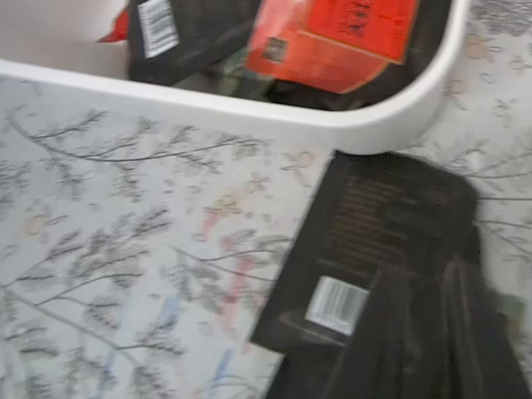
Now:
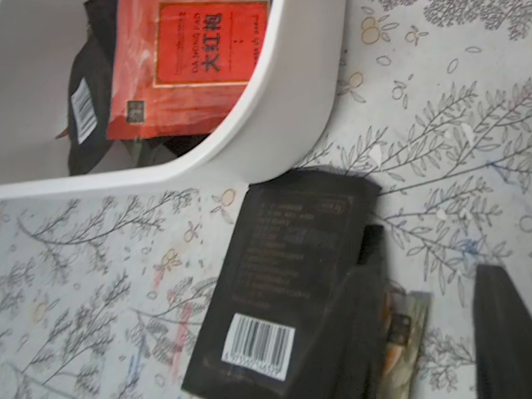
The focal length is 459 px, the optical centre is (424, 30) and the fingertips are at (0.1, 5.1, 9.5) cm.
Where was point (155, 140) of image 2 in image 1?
[274, 82]
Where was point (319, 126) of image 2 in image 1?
[426, 120]
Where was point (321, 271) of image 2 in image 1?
[431, 255]
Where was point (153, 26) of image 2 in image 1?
out of view
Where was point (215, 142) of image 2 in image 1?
[386, 111]
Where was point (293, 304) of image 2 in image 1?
[403, 280]
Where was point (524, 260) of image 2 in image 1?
out of view
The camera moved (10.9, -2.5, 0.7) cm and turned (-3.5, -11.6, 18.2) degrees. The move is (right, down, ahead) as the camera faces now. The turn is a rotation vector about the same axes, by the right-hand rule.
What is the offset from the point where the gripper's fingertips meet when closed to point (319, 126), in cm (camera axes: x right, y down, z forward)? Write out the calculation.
Match in image 1: (426, 120)
Lens distortion: small
Without the rotation = (426, 120) rotated by (3.5, 11.6, -18.2) degrees = (543, 74)
Disparity in x = 543 - 319 = 224 px
Pixels from centre = 543 - 424 = 119 px
Depth = (focal length * move right - pixels from centre * move ahead) / disparity = (459 * 10.9 - 119 * 0.7) / 224 = (5003.1 - 83.3) / 224 = 4919.8 / 224 = 22.0 cm
Right of the camera ~ -5.1 cm
Down from the camera ~ 4.3 cm
Offset = (right, down, depth) - fingertips = (-5.1, 4.3, 22.0) - (0.1, 5.1, 9.5) = (-5.2, -0.8, 12.5) cm
Between the fingers? no
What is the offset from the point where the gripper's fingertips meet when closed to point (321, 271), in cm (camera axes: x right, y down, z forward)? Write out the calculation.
Match in image 1: (431, 255)
Lens distortion: small
Without the rotation = (431, 255) rotated by (3.5, 11.6, -18.2) degrees = (590, 201)
Disparity in x = 590 - 321 = 269 px
Pixels from centre = 590 - 424 = 166 px
Depth = (focal length * move right - pixels from centre * move ahead) / disparity = (459 * 10.9 - 166 * 0.7) / 269 = (5003.1 - 116.2) / 269 = 4886.9 / 269 = 18.2 cm
Right of the camera ~ -4.1 cm
Down from the camera ~ 8.9 cm
Offset = (right, down, depth) - fingertips = (-4.1, 8.9, 18.2) - (0.1, 5.1, 9.5) = (-4.2, 3.8, 8.7) cm
Between the fingers? no
